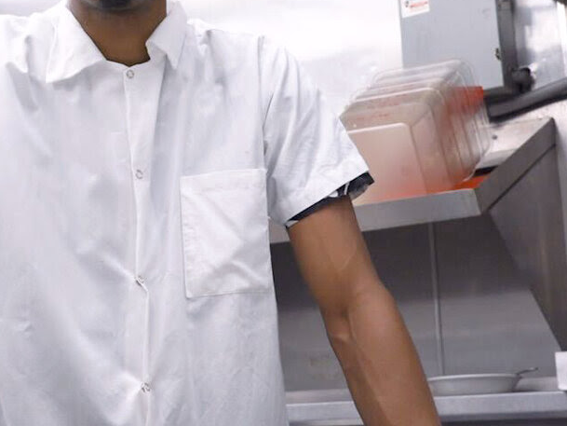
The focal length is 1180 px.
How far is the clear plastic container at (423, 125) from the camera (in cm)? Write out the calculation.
Edge pixels: (342, 123), (483, 96)
Physical size ~ 28.0 cm
Size in pixels = sqrt((483 - 342)**2 + (123 - 96)**2) = 144 px
Distance from the camera = focal length * physical size / size in pixels = 1180 * 28.0 / 144 = 229.4 cm
